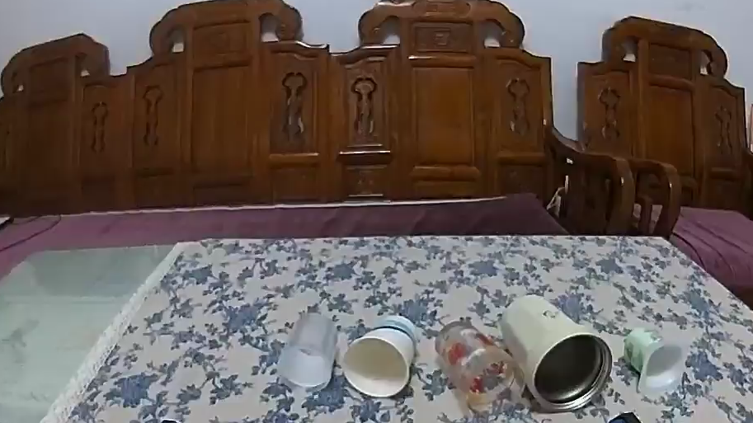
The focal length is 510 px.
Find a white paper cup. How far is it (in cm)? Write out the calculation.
Location: (379, 355)
Endpoints: (350, 385), (416, 337)
Size in pixels = sqrt((416 - 350)^2 + (385 - 337)^2) = 82 px
True size: about 8.7 cm
Depth = focal length * true size / size in pixels = 510 * 8.7 / 82 = 54.1 cm
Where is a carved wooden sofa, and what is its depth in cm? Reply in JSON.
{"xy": [267, 132], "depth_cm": 151.9}
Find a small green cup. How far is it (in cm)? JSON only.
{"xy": [653, 360], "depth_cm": 51.5}
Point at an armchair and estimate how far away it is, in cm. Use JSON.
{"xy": [712, 148], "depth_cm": 154.4}
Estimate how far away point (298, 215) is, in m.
1.431
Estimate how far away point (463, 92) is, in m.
1.512
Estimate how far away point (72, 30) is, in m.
1.405
